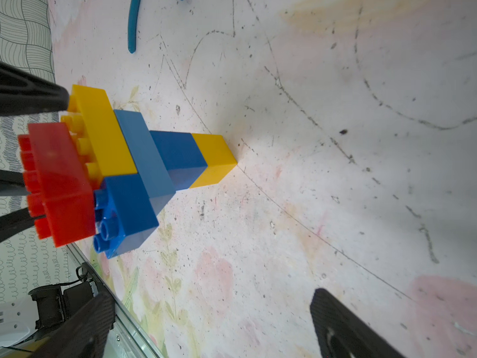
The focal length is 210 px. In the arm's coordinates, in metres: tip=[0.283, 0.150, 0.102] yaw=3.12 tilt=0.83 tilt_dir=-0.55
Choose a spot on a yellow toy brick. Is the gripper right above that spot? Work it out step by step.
Yellow toy brick: pixel (221, 160)
Going straight down, the gripper lands at: (291, 246)
Gap right in the image ≈ -0.053 m
Gap up in the image ≈ 0.062 m
Image right, in the arm's axes = (cos(yaw), sin(yaw)) = (cos(3.12), sin(3.12)) = (-1.000, 0.022)
Image up, in the arm's axes = (-sin(yaw), cos(yaw)) = (-0.022, -1.000)
Move = gap right * image right + gap up * image up = -0.053 * (-1.000, 0.022) + 0.062 * (-0.022, -1.000) = (0.052, -0.063) m
Goal = tip + move = (0.283, 0.150) + (0.052, -0.063) = (0.335, 0.087) m
Distance to move = sqrt(0.052^2 + (-0.063)^2) = 0.082 m
Lined up (within 0.02 m)? 0.082 >= 0.02, so no
